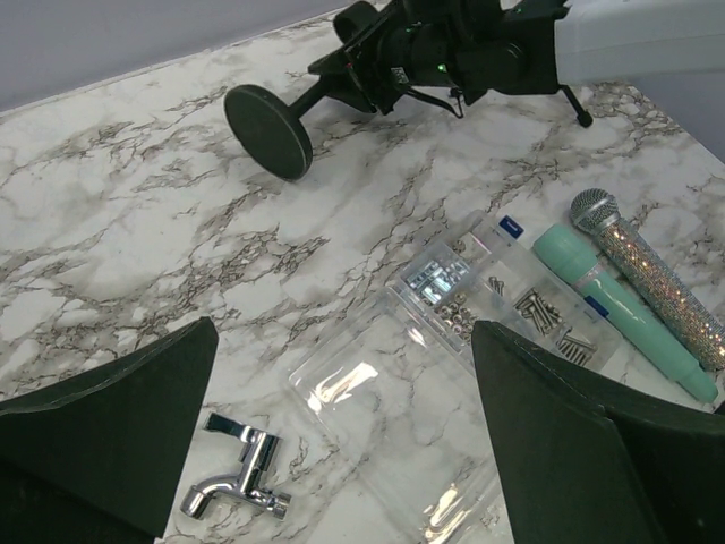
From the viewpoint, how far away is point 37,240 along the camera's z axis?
0.442 m

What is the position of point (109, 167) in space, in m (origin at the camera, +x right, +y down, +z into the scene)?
(-0.286, -0.123, 0.491)

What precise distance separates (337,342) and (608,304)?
0.935ft

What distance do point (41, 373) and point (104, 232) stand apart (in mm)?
148

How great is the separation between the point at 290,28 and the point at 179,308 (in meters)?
0.443

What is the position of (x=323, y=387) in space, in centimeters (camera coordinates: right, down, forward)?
(-3.9, 10.2, 41.5)

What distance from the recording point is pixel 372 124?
57.0cm

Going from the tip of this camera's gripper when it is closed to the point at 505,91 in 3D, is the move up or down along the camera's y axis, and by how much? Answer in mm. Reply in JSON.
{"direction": "up", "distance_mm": 173}

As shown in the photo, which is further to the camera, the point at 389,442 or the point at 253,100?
the point at 253,100

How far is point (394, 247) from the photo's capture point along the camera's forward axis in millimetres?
492

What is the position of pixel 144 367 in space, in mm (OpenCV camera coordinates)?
(-51, 21, 102)

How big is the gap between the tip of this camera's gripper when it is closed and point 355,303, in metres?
0.307

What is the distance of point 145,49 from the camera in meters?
0.556

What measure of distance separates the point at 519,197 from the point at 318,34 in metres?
0.370

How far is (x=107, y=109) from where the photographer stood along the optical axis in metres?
0.526

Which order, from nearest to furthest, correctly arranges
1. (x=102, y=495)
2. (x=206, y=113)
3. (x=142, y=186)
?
1. (x=102, y=495)
2. (x=142, y=186)
3. (x=206, y=113)

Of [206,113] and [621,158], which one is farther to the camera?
[621,158]

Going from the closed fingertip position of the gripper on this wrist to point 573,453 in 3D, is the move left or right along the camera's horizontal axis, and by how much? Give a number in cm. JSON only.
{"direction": "right", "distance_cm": 4.4}

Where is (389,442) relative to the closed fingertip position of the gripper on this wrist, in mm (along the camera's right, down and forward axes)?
(28, 130, 251)

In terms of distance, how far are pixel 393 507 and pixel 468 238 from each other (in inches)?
11.41

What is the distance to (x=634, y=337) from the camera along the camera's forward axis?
1.496 ft

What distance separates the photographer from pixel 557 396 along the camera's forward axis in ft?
0.282

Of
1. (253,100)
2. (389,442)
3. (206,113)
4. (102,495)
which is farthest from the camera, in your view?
(206,113)

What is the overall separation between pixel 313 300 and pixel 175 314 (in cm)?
13.4

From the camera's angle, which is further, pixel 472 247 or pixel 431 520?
pixel 472 247

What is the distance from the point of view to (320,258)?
473 mm

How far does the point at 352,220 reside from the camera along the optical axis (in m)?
0.501
